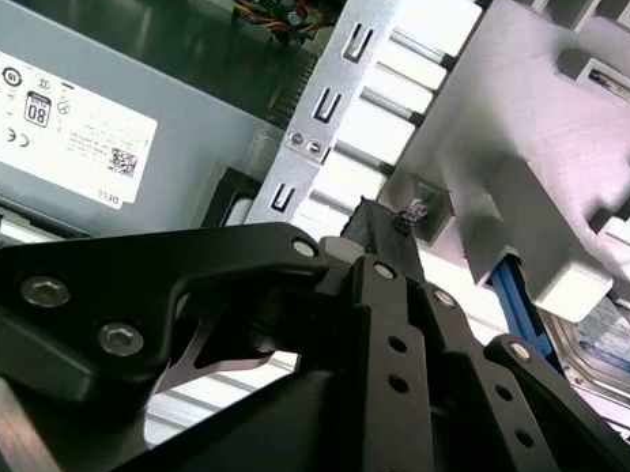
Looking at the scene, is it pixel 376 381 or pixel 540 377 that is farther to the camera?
pixel 540 377

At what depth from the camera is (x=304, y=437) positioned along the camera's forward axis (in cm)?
7.4

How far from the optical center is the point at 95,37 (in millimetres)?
194

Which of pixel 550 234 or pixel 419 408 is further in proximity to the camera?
pixel 550 234

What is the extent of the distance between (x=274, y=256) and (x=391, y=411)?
4.4 cm

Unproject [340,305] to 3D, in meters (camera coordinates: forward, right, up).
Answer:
(0.112, 0.006, -0.015)

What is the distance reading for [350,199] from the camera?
385 mm

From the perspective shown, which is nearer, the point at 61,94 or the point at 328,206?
the point at 61,94

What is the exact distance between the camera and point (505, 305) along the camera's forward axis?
1.070ft

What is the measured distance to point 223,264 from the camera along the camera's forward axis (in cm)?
9.8

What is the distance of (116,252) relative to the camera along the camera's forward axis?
0.089 m

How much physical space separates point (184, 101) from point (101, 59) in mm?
31

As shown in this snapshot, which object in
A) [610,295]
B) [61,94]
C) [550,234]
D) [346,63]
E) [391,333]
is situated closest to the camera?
[391,333]

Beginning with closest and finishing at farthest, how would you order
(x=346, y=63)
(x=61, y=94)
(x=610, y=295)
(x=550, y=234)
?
1. (x=346, y=63)
2. (x=61, y=94)
3. (x=550, y=234)
4. (x=610, y=295)

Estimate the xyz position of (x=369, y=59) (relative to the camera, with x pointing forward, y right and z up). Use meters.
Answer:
(0.172, 0.017, 0.055)

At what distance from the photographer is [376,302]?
0.104m

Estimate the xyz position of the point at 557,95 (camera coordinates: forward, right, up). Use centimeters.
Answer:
(33.5, 15.2, 8.8)

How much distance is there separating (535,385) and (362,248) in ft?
0.179

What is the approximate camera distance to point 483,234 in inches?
14.80

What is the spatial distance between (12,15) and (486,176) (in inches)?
11.07

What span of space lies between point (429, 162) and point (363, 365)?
0.296 meters

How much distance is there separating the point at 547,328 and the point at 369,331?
0.750 ft

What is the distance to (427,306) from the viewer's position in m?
0.119
